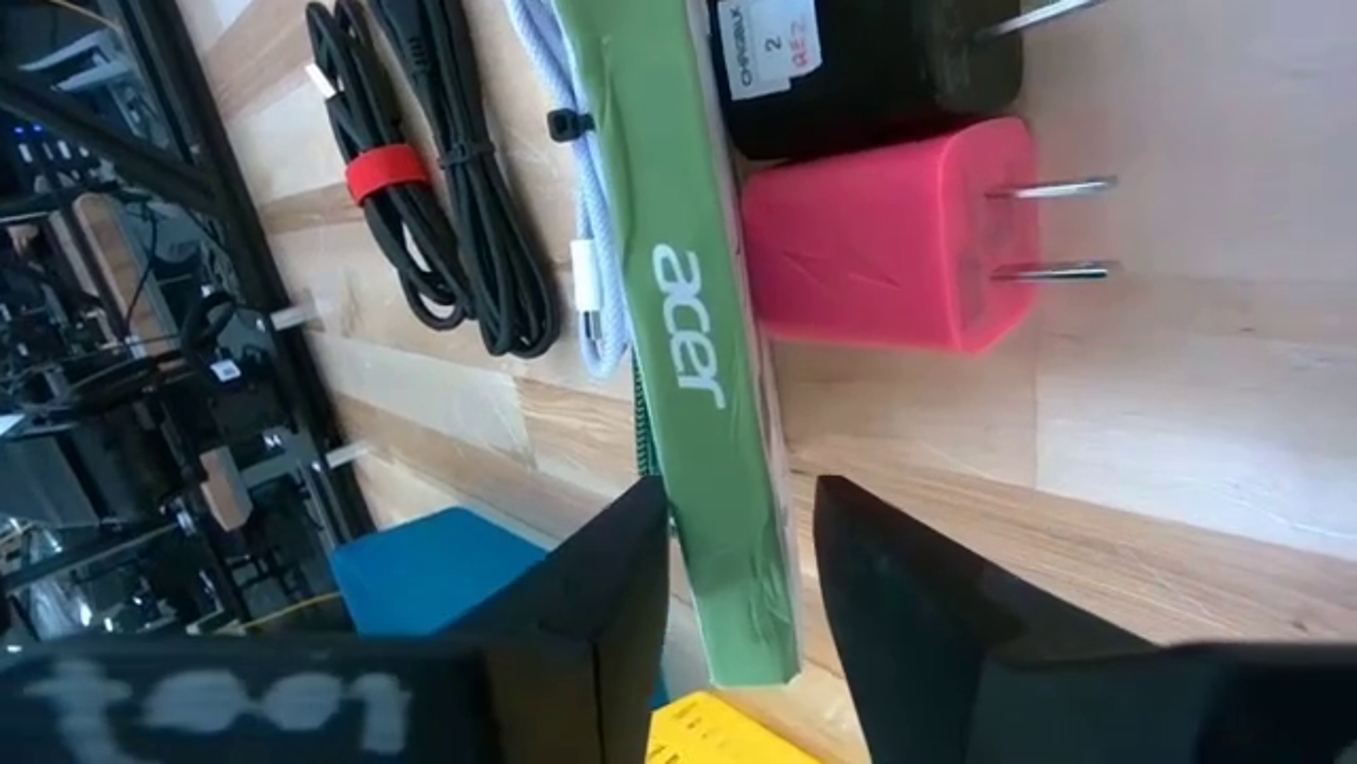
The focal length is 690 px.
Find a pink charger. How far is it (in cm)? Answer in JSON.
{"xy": [893, 247], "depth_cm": 10.3}
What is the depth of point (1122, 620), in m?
0.14
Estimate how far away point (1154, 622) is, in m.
0.13
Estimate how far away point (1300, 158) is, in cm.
9.3
